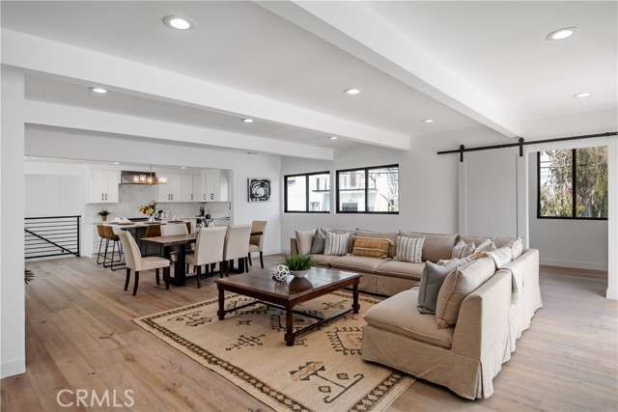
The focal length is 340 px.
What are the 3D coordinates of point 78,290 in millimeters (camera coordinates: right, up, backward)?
(-3352, -1237, -4996)

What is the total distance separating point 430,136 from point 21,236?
5.80 meters

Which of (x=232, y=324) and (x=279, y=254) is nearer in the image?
(x=232, y=324)

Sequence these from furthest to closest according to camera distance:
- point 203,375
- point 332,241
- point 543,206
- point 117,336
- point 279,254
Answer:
point 279,254, point 543,206, point 332,241, point 117,336, point 203,375

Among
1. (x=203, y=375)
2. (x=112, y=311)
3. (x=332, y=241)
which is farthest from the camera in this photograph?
(x=332, y=241)

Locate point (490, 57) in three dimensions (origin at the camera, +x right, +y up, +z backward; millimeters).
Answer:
(1539, 1264, -2918)

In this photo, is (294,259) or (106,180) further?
(106,180)

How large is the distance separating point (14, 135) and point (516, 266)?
4095 millimetres

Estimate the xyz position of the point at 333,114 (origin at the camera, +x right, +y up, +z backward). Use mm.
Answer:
(336, 1252, -4684)

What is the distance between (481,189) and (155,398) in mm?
5279

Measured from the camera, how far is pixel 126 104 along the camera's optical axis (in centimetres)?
407

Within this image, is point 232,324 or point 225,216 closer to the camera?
point 232,324

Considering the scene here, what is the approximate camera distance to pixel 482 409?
2.14 metres

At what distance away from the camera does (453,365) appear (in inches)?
90.1

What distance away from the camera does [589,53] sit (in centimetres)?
286

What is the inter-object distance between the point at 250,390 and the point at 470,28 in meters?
2.96

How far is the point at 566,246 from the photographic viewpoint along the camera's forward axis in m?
6.52

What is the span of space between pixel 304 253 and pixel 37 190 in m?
7.49

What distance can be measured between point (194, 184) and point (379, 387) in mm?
9099

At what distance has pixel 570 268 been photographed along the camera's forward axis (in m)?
6.33

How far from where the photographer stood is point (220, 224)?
29.7 feet

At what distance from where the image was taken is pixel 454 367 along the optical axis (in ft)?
7.49

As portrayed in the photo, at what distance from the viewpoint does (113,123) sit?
4496 mm
